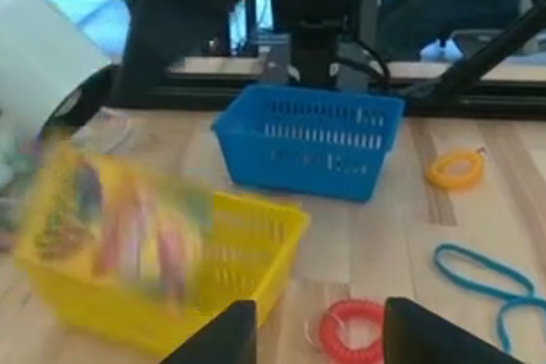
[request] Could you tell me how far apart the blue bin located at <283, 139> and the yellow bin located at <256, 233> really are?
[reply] 0.12 m
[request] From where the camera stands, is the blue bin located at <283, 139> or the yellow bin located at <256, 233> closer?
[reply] the yellow bin
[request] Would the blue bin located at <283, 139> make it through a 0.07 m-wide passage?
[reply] no
